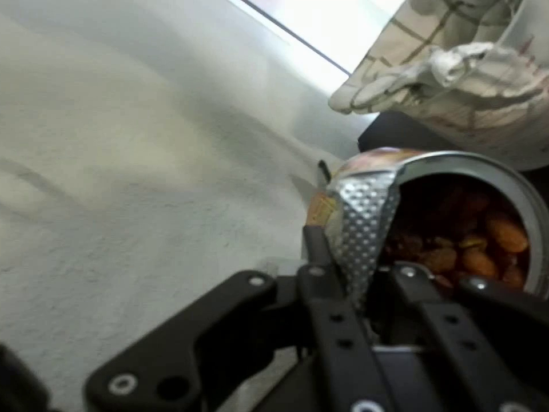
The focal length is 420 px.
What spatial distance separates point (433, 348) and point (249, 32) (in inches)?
30.43

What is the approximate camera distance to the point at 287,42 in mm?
904

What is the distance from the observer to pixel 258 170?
402 millimetres

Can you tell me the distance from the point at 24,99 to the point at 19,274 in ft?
0.473

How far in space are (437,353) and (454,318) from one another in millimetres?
12

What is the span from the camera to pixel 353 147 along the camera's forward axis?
0.632 meters

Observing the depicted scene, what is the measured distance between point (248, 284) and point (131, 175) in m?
0.196

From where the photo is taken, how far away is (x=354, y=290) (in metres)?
0.139

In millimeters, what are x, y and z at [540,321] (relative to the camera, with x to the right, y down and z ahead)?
(65, 28, 105)

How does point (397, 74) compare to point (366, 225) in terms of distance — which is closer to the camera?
point (366, 225)

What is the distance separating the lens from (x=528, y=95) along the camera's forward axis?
27.5cm

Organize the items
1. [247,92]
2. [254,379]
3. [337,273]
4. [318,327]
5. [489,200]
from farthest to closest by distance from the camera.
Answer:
[247,92]
[254,379]
[489,200]
[337,273]
[318,327]

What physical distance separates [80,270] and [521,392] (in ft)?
0.641

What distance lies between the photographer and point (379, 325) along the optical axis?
13.5cm

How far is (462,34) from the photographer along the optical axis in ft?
1.125

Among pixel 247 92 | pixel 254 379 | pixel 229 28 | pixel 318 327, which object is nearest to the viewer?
pixel 318 327

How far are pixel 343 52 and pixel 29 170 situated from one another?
2.936ft

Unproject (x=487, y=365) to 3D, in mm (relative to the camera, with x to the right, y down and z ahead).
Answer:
(41, 31, 82)

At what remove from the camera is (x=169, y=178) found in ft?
1.014

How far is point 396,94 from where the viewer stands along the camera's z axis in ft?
0.967

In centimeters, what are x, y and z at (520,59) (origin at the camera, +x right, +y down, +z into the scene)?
(14.9, -8.9, 25.9)

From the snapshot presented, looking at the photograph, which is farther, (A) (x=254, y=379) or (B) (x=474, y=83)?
(B) (x=474, y=83)

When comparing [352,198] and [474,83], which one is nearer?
[352,198]
